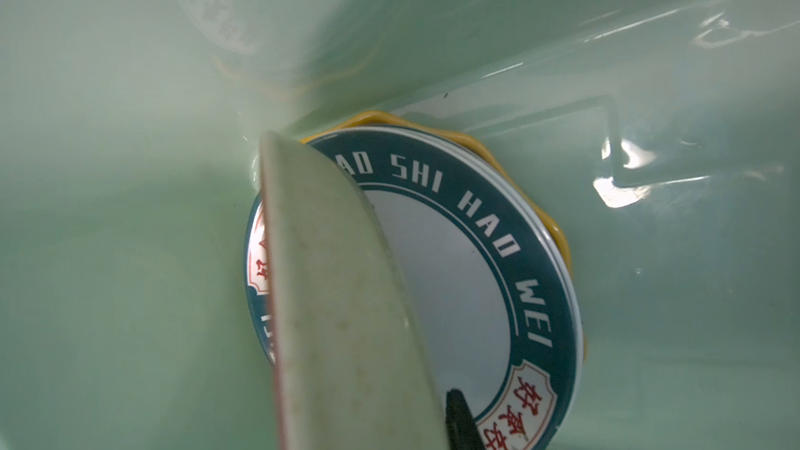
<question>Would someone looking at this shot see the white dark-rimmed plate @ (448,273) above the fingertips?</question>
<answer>yes</answer>
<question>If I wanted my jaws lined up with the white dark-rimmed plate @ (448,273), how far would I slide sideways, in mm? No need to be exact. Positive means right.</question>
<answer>18</answer>
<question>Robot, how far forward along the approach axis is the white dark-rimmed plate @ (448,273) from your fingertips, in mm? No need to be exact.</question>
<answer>52</answer>
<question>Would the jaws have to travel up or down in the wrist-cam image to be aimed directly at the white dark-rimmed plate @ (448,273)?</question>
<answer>up</answer>
